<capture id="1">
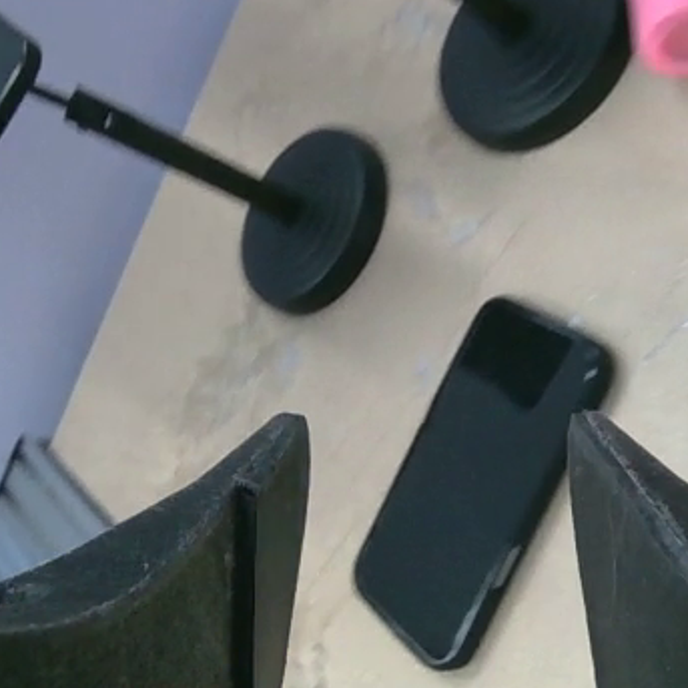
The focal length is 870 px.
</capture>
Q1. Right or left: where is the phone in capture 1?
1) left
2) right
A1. 2)

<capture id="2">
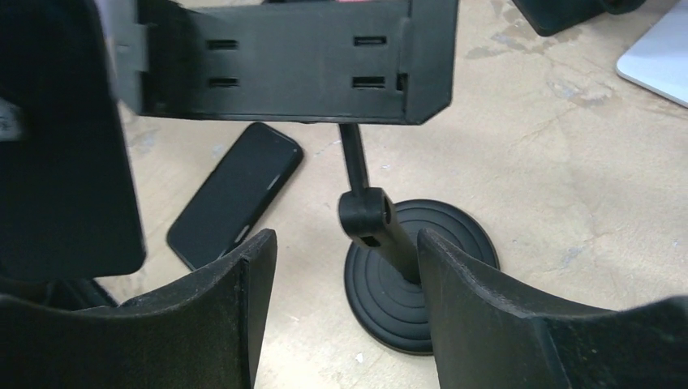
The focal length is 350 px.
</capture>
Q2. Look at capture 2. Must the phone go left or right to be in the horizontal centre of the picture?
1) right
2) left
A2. 1)

